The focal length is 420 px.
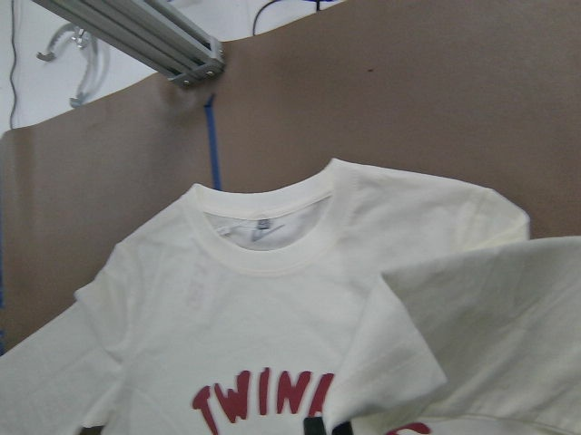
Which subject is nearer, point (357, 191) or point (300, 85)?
point (357, 191)

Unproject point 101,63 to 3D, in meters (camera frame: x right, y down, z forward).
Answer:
(-0.320, -0.256, 0.704)

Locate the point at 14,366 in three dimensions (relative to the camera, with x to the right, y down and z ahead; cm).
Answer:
(-38.3, 20.9, 57.9)

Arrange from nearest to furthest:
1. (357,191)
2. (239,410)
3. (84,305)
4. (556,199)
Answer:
(556,199) → (357,191) → (239,410) → (84,305)

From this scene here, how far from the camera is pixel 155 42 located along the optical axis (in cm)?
40.1

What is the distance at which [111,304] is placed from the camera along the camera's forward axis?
51.0 centimetres

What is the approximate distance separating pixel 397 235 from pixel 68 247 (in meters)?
0.430

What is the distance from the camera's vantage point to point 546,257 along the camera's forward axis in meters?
0.245

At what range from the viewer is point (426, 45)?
1.231 ft

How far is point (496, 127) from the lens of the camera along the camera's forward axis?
34.5cm

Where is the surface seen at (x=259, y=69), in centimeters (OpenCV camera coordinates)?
(-3.5, -15.7, 44.8)

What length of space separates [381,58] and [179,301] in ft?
1.078

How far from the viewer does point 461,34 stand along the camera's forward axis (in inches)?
14.27

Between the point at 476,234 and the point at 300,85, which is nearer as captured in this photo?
the point at 476,234

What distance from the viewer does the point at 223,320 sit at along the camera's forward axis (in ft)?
1.442

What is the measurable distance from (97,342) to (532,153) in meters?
0.509

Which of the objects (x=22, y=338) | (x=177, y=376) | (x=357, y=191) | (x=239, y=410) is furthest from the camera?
(x=22, y=338)

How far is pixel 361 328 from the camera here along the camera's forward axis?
18.7cm

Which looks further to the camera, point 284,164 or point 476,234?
point 284,164

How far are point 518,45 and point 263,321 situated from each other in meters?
0.334

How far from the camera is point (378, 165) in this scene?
38.5 cm

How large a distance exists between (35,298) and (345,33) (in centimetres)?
52.4

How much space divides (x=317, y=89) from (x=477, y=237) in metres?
0.206
